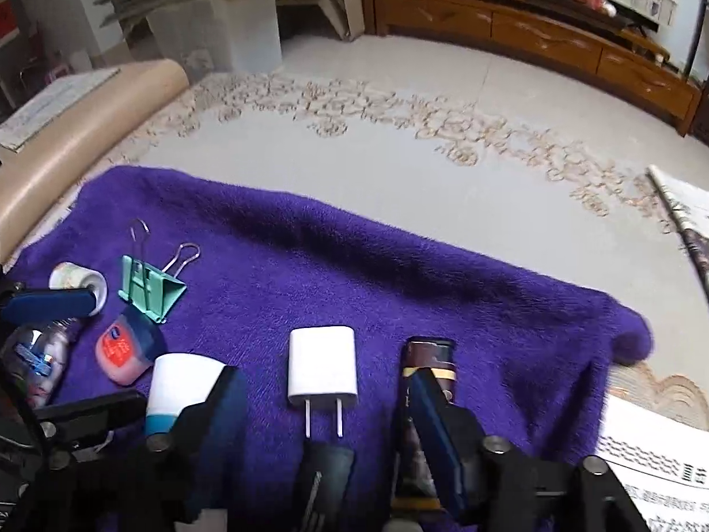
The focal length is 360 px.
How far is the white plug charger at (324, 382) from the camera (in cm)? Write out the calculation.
Actual span ≈ 2.6 cm
Edge pixels: (288, 382), (356, 382)
Apparent span = 356 − 288 = 68 px
Distance = focal length × actual span ÷ apparent span = 360 × 2.6 ÷ 68 = 13.8 cm
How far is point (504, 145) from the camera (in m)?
0.251
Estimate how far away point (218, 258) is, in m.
0.203
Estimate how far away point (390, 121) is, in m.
0.280
